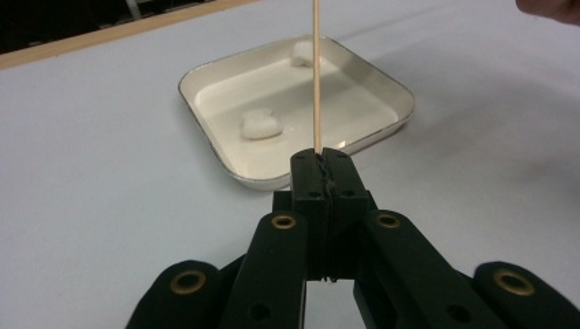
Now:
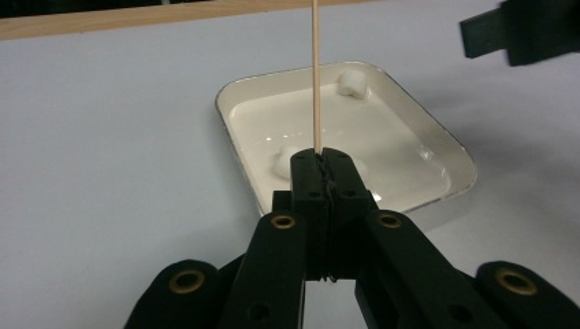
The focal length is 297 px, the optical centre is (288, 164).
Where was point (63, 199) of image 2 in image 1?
[56, 190]
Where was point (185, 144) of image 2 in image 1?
[158, 130]
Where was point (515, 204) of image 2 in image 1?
[459, 130]
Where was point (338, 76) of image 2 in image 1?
[290, 50]
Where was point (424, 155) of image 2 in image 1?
[374, 103]
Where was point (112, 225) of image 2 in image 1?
[100, 203]
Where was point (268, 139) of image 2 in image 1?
[232, 113]
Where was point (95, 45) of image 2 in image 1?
[69, 65]
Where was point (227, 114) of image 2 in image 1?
[192, 100]
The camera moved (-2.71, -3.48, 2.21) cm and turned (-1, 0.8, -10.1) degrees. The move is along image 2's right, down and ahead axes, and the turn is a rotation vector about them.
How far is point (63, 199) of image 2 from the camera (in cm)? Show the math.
Same point in image 1: (56, 190)
Lens distortion: small
With the camera's turn undone = (56, 190) rotated by (1, -0.8, 10.1) degrees = (49, 143)
Shift in y = 143 - 199 = -56 px
Pixels from centre = 143 - 164 = -21 px
Depth = (focal length × move down - pixels from centre × move ahead) / shift = (297 × (-3.48) - (-21) × 2.21) / (-56) = (-1033.56 - (-46.41)) / (-56) = -987.15 / (-56) = 17.6 cm
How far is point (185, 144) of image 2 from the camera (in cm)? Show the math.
Same point in image 1: (158, 130)
Lens distortion: small
With the camera's turn undone = (158, 130) rotated by (1, -0.8, 10.1) degrees = (161, 102)
Shift in y = 102 - 144 = -42 px
Pixels from centre = 102 - 164 = -62 px
Depth = (focal length × move down - pixels from centre × move ahead) / shift = (297 × (-3.48) - (-62) × 2.21) / (-42) = (-1033.56 - (-137.02)) / (-42) = -896.54 / (-42) = 21.3 cm
